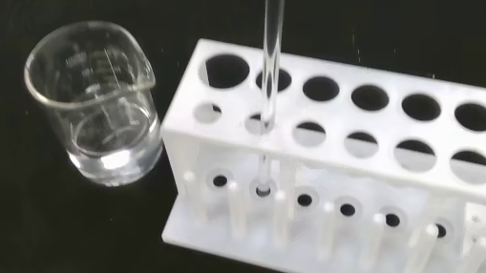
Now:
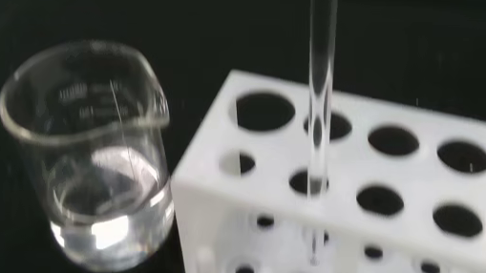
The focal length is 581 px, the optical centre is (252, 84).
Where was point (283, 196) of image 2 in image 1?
[241, 134]
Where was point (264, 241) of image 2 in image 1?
[234, 157]
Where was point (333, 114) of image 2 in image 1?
[280, 71]
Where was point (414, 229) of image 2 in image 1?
[331, 152]
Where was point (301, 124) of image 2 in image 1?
[254, 79]
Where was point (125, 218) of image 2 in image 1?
[126, 151]
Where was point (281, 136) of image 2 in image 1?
[239, 90]
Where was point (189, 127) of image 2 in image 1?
[168, 69]
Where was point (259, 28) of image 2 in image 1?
out of view
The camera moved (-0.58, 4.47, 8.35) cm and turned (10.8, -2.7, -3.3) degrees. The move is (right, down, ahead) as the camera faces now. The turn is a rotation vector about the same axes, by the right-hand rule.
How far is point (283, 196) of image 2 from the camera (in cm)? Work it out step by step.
Same point in image 1: (241, 134)
Lens distortion: small
Corrected for the turn = (241, 134) rotated by (-10.8, 2.7, 3.3) degrees = (262, 248)
Shift in y = 248 − 196 = 52 px
Pixels from centre = 248 − 84 = 164 px
Depth = (focal length × move down − pixels from centre × move ahead) / shift = (581 × 4.47 − 164 × 8.35) / 52 = (2597.07 − 1369.4) / 52 = 1227.67 / 52 = 23.6 cm
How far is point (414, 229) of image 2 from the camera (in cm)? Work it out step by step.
Same point in image 1: (331, 152)
Lens distortion: small
Corrected for the turn = (331, 152) rotated by (-10.8, 2.7, 3.3) degrees = (356, 273)
Shift in x = 356 − 414 = -58 px
Pixels from centre = 356 − 252 = 104 px
Depth = (focal length × move right − pixels from centre × move ahead) / shift = (581 × (-0.58) − 104 × 8.35) / (-58) = (-336.98 − 868.4) / (-58) = -1205.38 / (-58) = 20.8 cm
